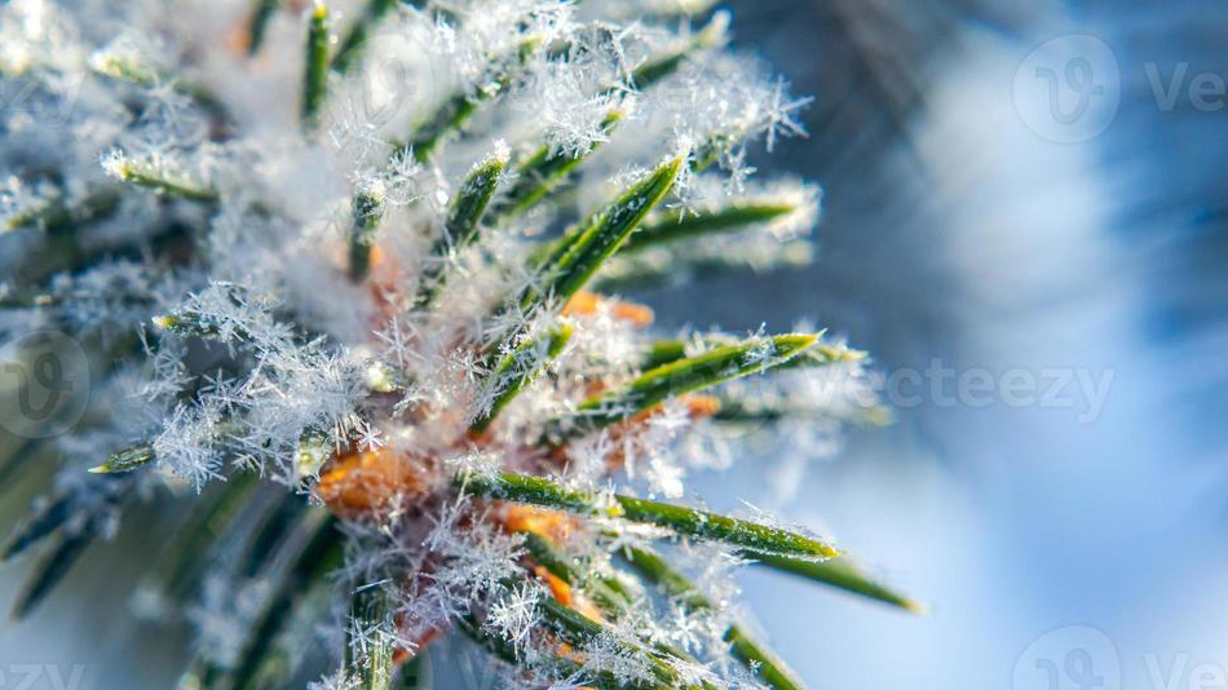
How long is the green pine needle at [650, 514] in reality? In inches, please. Answer in JSON.

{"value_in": 0.6}

